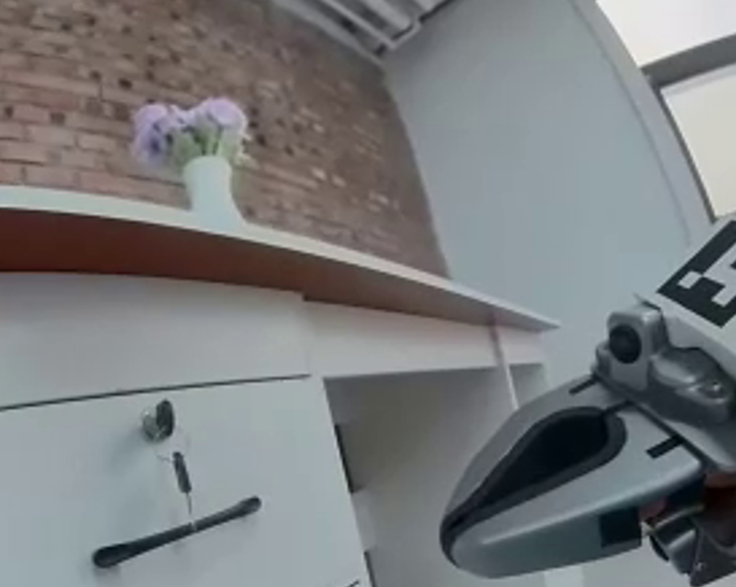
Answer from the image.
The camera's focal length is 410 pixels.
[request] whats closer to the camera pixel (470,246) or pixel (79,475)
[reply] Pixel (79,475).
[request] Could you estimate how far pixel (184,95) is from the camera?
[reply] 121.0 cm.
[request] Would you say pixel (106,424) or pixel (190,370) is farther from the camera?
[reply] Pixel (190,370).
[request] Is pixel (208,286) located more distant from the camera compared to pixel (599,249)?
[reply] No.
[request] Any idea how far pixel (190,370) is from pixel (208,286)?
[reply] 6.9 cm.
